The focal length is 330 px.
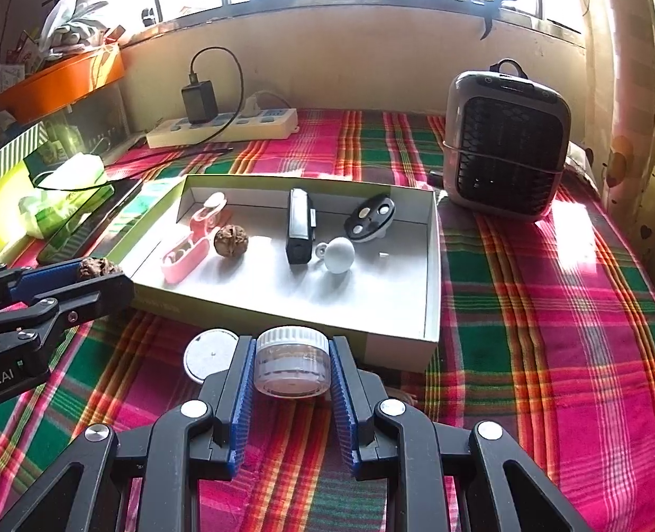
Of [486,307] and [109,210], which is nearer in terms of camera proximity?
[486,307]

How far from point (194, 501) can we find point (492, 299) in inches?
8.90

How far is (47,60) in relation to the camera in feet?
0.954

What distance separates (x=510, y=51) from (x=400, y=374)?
1.790 ft

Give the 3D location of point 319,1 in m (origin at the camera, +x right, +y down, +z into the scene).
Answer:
(0.002, -0.426, 0.399)

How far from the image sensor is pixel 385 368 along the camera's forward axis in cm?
18.5

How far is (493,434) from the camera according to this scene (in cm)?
6.7

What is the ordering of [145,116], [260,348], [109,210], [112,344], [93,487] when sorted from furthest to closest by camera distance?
[145,116], [109,210], [112,344], [260,348], [93,487]

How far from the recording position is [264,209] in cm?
30.4

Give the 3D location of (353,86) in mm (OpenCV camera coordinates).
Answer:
(52, -307, 499)

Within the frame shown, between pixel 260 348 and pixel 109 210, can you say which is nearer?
pixel 260 348

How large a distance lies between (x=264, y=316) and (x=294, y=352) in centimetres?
7.4

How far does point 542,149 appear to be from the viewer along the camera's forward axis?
221 mm

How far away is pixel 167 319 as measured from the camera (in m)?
0.215

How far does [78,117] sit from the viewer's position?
40.7 cm

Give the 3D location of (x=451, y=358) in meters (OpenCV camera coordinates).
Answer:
(0.079, 0.057, 0.189)

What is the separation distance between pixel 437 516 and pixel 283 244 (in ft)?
0.781

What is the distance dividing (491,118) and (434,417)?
0.750ft

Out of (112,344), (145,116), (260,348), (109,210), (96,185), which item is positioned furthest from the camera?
(145,116)

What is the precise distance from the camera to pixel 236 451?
0.070 meters

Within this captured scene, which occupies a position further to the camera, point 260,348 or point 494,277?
point 494,277

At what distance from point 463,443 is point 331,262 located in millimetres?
170

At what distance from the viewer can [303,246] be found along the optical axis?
23.8cm
